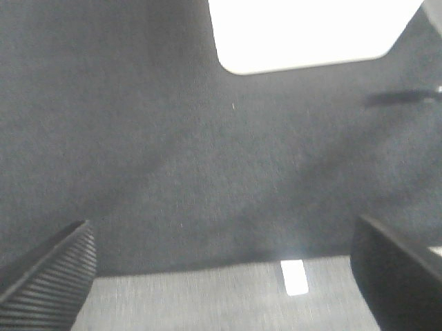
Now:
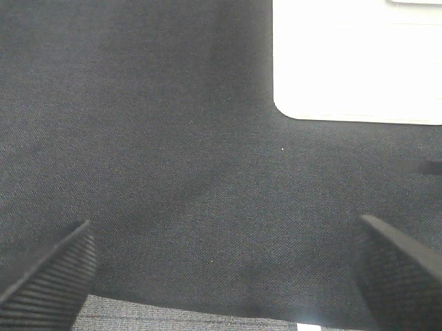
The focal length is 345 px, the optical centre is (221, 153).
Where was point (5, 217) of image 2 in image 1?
out of view
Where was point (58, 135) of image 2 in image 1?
[3, 129]
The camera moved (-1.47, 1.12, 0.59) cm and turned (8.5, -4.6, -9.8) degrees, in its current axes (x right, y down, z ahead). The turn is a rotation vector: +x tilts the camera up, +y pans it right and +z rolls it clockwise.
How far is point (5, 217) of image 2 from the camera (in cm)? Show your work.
In image 1: out of view, so can't triangulate
Depth by eye ≈ 26.0 cm
